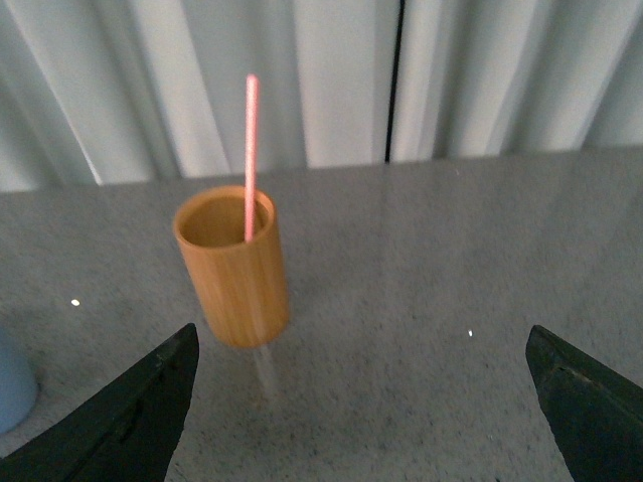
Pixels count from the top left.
Input: How far back from the lens is point 119,79? Report lengths in m. Round it.
Output: about 0.52 m
Input: what's the real distance point 178,70 to point 50,175
Report lengths in m. Round it.
Output: about 0.30 m
Input: Need depth of point 590,400 from the camera. Report lengths in m. Round it.
Output: about 0.08 m
Input: How far do you reckon point 135,403 is from point 483,110? Report lengths in m. Round it.
Output: about 0.61 m
